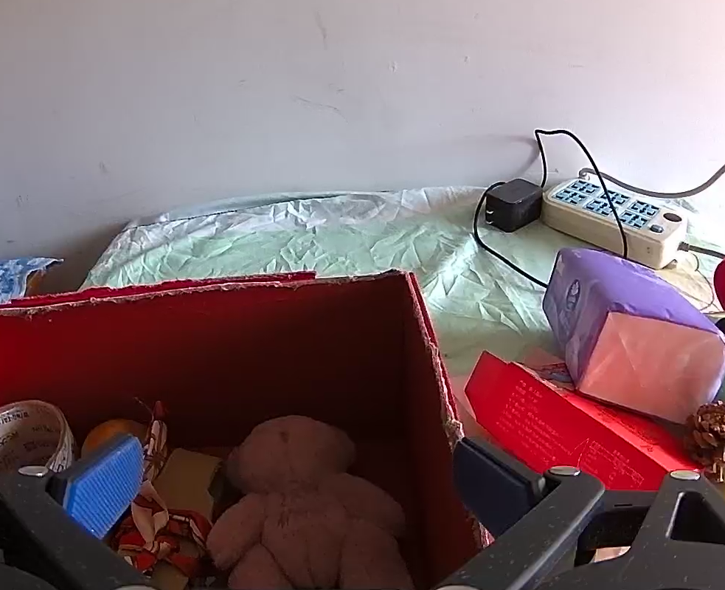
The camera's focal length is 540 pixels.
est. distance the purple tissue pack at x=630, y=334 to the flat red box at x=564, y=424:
7 cm
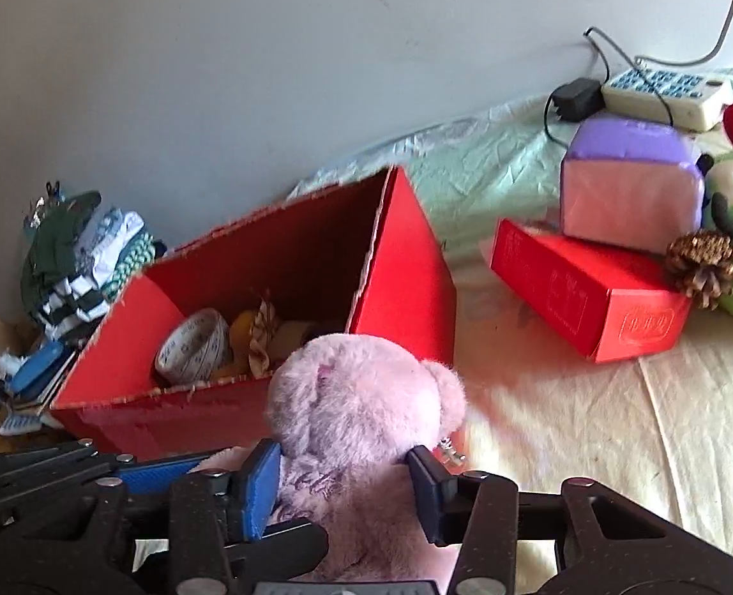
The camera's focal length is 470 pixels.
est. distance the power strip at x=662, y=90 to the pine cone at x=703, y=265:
33 cm
